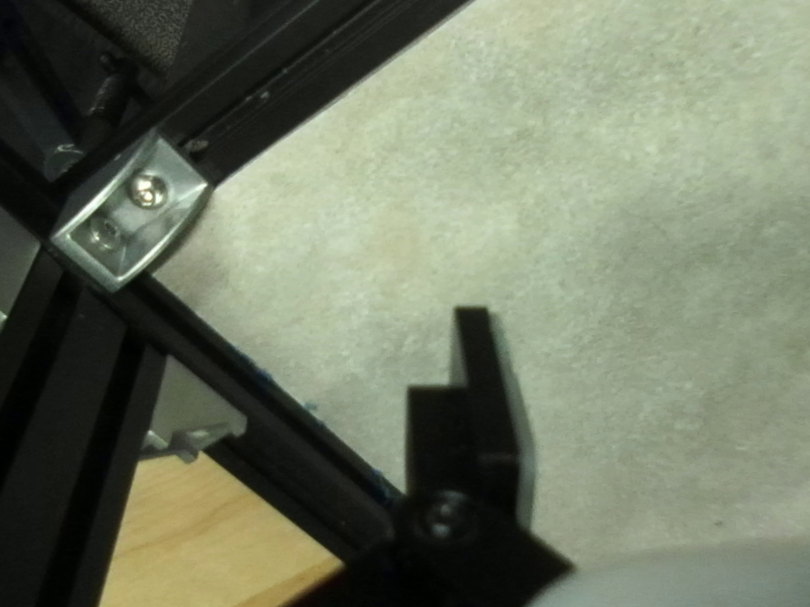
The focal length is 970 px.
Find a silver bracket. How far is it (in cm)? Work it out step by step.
Position in the image: (129, 209)
Edges: (77, 264), (185, 157)
Size in the image = √((185 − 77)² + (264 − 157)²) = 152 px
True size ≈ 3.5 cm
Depth = focal length × true size ÷ size in the image = 970 × 3.5 ÷ 152 = 22.3 cm
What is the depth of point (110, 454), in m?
0.203
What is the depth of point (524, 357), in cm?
26.5
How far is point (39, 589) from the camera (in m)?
0.171
